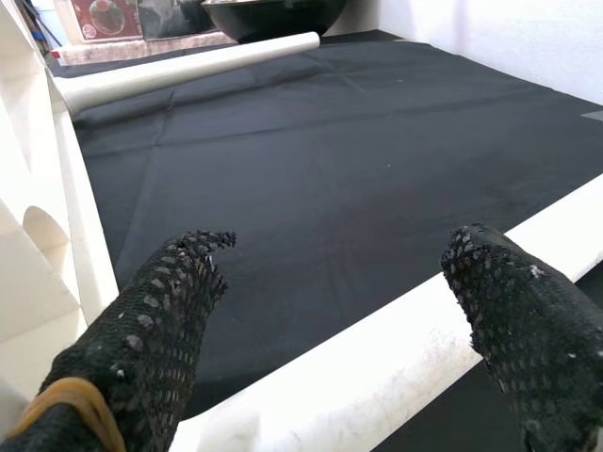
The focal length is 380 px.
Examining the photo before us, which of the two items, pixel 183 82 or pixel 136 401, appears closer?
pixel 136 401

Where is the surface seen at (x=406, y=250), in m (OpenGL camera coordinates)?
(0.068, -0.018, -0.245)

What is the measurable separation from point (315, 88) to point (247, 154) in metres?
0.243

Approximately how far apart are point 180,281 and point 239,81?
597 mm

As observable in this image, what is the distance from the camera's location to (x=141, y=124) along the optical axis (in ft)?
1.532

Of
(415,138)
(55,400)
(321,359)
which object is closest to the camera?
(55,400)

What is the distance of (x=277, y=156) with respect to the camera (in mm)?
377

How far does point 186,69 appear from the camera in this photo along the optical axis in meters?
0.559

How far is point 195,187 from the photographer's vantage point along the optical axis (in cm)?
32.9

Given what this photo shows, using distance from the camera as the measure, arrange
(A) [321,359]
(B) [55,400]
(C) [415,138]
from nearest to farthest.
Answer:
(B) [55,400] → (A) [321,359] → (C) [415,138]

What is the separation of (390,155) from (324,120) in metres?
0.123

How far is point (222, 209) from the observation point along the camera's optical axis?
296mm

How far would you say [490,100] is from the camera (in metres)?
0.481

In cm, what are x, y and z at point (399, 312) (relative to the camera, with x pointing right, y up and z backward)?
(4.1, -3.7, -15.8)

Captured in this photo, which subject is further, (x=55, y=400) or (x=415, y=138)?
(x=415, y=138)

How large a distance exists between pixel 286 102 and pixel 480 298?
0.475 metres

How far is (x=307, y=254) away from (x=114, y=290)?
0.112 metres

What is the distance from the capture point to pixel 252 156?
1.244 feet

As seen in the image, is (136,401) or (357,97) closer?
(136,401)

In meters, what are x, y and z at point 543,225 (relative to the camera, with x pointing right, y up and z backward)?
(0.129, -0.002, -0.202)

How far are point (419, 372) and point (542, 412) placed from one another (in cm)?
7.4

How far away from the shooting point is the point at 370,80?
59.2 centimetres

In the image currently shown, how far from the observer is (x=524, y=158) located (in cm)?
34.4
